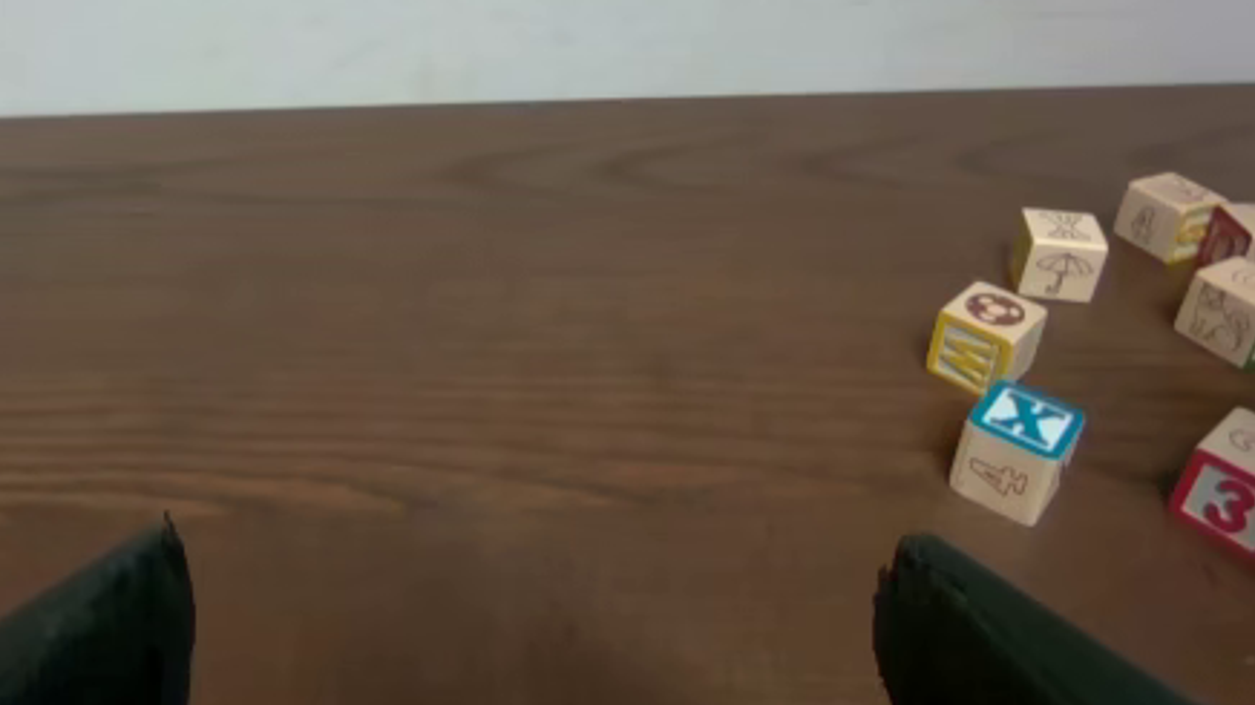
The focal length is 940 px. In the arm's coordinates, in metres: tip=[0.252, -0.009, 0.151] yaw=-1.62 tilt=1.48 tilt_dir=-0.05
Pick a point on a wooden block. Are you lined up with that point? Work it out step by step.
Wooden block: at (1020, 438)
Where the gripper would land if lowered vertically: below the image
Gap right in the image ≈ 0.151 m
Gap up in the image ≈ 0.158 m
Image right, in the arm's axes = (cos(yaw), sin(yaw)) = (cos(-1.62), sin(-1.62)) = (-0.049, -0.999)
Image up, in the arm's axes = (-sin(yaw), cos(yaw)) = (0.999, -0.049)
Move = gap right · image right + gap up · image up = 0.151 · (-0.049, -0.999) + 0.158 · (0.999, -0.049) = (0.150, -0.159) m
New position = tip + move = (0.252, -0.009) + (0.150, -0.159) = (0.402, -0.168) m
Length of the move = √(0.150² + (-0.159)²) = 0.219 m
Lined up (within 0.02 m)? 0.219 ≥ 0.02, so no
